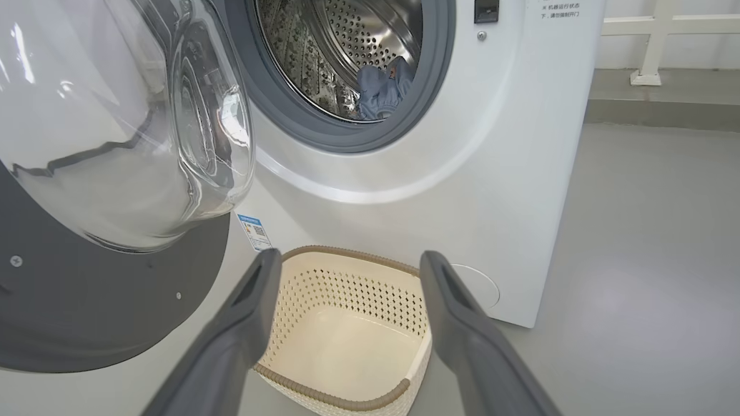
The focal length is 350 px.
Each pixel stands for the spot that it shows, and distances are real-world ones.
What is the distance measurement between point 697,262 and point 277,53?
0.754 metres

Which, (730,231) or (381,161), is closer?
(381,161)

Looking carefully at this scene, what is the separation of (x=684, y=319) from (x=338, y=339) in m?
0.506

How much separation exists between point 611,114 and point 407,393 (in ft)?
2.948

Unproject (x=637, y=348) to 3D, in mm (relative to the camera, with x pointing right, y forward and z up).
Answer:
(363, 497, -191)

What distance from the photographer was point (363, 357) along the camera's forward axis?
54.8 centimetres

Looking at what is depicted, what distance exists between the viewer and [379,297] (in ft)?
1.835

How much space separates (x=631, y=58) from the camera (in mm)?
919

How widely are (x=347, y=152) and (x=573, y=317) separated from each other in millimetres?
417

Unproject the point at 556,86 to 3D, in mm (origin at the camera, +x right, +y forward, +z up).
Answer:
(161, 312, 105)

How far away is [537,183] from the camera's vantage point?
37.5cm

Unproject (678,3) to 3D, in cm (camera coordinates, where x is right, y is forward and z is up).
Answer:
(68.8, 79.1, 45.6)

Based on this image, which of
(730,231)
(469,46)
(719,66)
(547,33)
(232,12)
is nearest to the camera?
(547,33)

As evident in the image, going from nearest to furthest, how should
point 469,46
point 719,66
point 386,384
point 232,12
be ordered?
point 469,46 → point 232,12 → point 386,384 → point 719,66

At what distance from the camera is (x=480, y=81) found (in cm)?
35.3

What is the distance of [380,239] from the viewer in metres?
0.539

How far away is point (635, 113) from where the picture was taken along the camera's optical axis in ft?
2.961

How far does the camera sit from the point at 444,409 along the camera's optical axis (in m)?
0.468

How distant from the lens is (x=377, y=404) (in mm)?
355

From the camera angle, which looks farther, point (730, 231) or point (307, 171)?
point (730, 231)

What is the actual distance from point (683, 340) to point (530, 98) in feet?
1.411

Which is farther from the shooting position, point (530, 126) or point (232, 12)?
point (232, 12)

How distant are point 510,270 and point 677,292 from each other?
0.308 meters
